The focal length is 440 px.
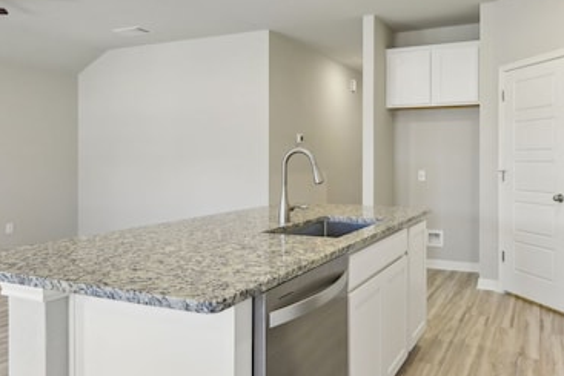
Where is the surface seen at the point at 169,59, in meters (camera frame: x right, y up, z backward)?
(-1.39, 1.66, -5.83)

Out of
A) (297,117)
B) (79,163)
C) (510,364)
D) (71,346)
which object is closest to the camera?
(71,346)

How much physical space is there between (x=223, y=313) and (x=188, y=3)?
152 inches

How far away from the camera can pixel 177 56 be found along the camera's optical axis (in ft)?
18.9

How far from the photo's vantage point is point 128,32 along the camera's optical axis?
542 cm

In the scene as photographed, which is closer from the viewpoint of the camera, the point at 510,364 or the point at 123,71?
the point at 510,364

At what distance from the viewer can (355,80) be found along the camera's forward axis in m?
7.28

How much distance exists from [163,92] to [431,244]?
3833mm

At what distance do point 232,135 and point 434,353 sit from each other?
3476 mm

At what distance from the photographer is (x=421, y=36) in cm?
475

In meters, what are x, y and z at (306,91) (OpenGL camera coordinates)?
(0.35, 1.29, -5.83)

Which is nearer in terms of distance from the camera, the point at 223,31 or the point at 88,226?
the point at 223,31

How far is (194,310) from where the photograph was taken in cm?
112

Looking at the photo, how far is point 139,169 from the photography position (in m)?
6.20

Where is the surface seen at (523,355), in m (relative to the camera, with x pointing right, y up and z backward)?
(1.51, -1.05, -2.65)

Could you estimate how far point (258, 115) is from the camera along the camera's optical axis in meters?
5.19

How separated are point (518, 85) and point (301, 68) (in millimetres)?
2900

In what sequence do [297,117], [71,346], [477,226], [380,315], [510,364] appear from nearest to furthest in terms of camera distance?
1. [71,346]
2. [380,315]
3. [510,364]
4. [477,226]
5. [297,117]

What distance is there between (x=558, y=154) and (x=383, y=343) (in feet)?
7.24

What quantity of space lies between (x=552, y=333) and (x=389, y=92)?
2.78 meters

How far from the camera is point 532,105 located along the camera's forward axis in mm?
3417

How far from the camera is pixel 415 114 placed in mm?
4836

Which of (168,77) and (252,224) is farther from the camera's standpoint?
(168,77)
